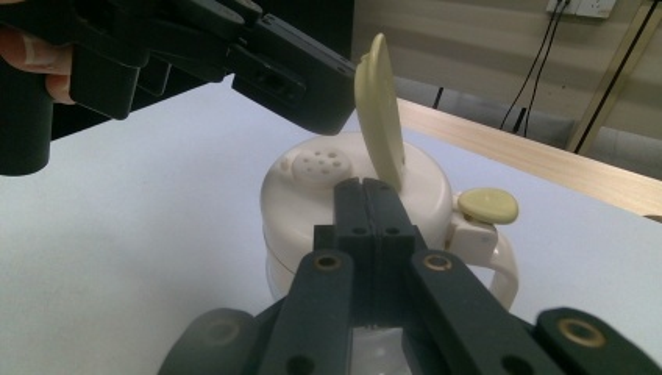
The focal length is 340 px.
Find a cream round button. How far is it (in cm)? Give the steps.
Pixel: (489, 205)
Edges: (458, 206), (517, 206)
Apparent size = 517 - 458 = 59 px
Real size ≈ 2.1 cm
Depth = focal length * real size / apparent size = 340 * 2.1 / 59 = 12.1 cm
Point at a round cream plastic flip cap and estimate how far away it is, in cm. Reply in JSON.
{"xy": [380, 110], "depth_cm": 11.0}
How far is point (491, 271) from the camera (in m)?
0.23
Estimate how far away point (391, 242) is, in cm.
7.2
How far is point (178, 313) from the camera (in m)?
0.22
